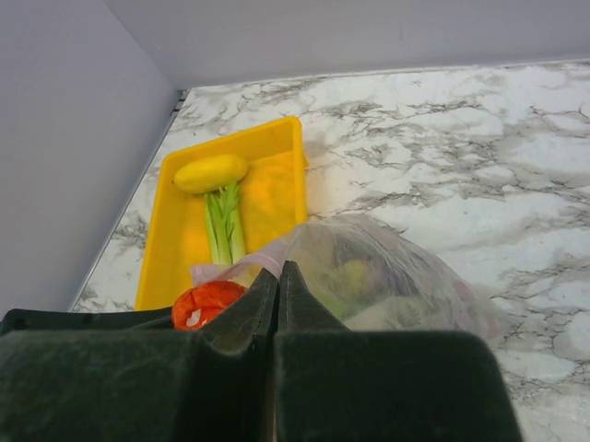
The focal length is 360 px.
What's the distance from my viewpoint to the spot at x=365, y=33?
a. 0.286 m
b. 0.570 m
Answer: b
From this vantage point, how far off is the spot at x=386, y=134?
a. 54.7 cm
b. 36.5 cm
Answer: a
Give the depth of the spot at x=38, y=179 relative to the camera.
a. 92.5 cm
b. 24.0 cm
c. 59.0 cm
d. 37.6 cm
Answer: c
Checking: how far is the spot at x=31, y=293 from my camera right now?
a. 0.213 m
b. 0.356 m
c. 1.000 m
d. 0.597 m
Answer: d
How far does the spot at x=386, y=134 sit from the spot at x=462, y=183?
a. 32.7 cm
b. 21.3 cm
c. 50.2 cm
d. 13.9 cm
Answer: d
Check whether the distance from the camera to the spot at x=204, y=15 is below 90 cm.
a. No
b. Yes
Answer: b
